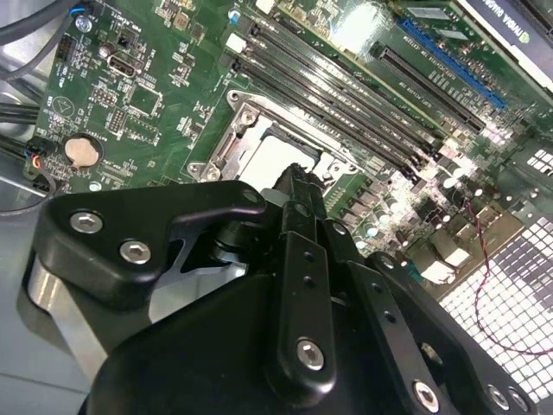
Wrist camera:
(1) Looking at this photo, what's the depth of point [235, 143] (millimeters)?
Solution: About 217 millimeters.
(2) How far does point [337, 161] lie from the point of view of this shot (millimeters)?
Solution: Somewhere near 231 millimeters.
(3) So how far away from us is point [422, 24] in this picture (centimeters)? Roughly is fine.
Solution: It's about 17 centimeters away.
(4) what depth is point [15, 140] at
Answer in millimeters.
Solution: It's about 229 millimeters away.
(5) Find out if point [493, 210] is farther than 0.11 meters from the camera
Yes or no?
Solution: yes
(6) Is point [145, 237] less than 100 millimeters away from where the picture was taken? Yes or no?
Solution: yes
